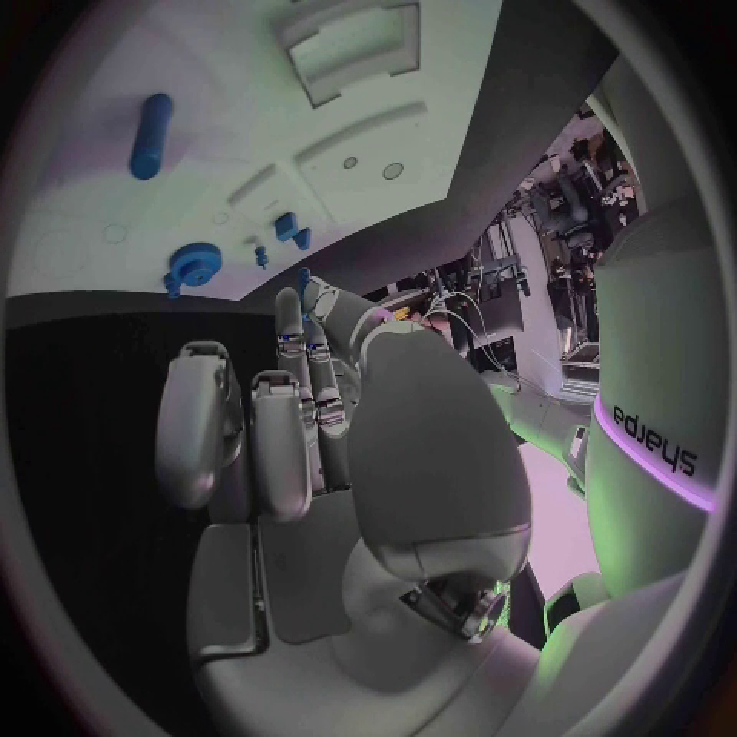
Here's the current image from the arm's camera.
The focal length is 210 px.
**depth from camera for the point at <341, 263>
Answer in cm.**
39.6 centimetres.

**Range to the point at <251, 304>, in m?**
0.429 metres.

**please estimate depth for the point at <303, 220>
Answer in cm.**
20.6 centimetres.

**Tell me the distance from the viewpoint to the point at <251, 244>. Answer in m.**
0.214 metres.

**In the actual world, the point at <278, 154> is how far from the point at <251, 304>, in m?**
0.365 metres.

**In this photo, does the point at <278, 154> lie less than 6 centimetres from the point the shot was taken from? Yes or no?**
No.

